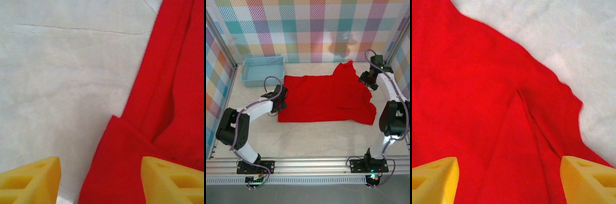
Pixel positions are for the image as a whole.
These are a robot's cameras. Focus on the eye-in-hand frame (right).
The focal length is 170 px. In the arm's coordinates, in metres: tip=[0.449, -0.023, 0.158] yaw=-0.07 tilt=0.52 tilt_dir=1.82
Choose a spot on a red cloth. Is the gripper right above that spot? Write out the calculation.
Red cloth: at (500, 127)
Going straight down, the gripper lands at: (526, 130)
Gap right in the picture ≈ -0.038 m
Gap up in the picture ≈ 0.004 m
Picture right, in the arm's axes = (cos(yaw), sin(yaw)) = (cos(-0.07), sin(-0.07)) = (0.998, -0.070)
Picture up, in the arm's axes = (-sin(yaw), cos(yaw)) = (0.070, 0.998)
Move = gap right * picture right + gap up * picture up = -0.038 * (0.998, -0.070) + 0.004 * (0.070, 0.998) = (-0.038, 0.007) m
Goal = tip + move = (0.449, -0.023) + (-0.038, 0.007) = (0.411, -0.016) m
Distance to move = sqrt((-0.038)^2 + 0.007^2) = 0.039 m
Lined up (within 0.02 m)? 0.039 >= 0.02, so no
